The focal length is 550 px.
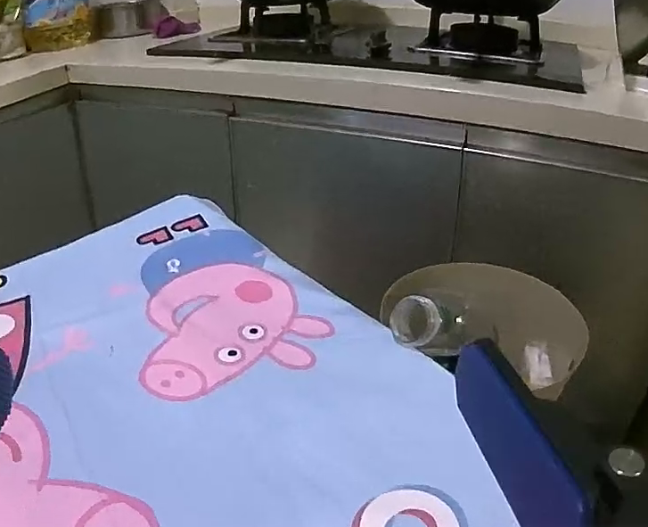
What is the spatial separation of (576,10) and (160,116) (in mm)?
875

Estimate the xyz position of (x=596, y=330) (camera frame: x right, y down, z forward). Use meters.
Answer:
(0.410, 0.109, 0.743)

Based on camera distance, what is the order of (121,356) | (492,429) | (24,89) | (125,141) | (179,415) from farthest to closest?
(125,141)
(24,89)
(121,356)
(179,415)
(492,429)

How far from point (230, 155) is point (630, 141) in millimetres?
613

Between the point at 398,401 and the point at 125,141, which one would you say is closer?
the point at 398,401

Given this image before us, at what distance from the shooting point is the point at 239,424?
38.1 centimetres

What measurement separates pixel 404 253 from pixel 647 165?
0.381 meters

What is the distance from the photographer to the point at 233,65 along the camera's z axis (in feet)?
2.699

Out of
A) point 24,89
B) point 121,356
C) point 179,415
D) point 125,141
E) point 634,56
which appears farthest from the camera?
point 125,141

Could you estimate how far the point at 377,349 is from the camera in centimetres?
44.5

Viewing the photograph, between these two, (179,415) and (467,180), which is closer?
(179,415)

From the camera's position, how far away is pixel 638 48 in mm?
649

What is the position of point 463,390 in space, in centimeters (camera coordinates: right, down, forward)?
(3.2, 2.9, 12.1)

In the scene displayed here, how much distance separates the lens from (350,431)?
0.381 meters

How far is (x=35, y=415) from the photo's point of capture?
1.193ft

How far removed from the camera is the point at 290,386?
1.361 feet

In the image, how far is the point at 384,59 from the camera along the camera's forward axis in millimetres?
767

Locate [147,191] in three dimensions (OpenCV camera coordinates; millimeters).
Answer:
(-336, -135, 1001)

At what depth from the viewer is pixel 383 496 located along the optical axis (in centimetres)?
33.8

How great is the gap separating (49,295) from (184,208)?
196mm

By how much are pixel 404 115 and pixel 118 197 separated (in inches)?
24.60

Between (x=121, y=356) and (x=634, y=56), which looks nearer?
(x=121, y=356)

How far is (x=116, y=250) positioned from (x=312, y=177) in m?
0.361
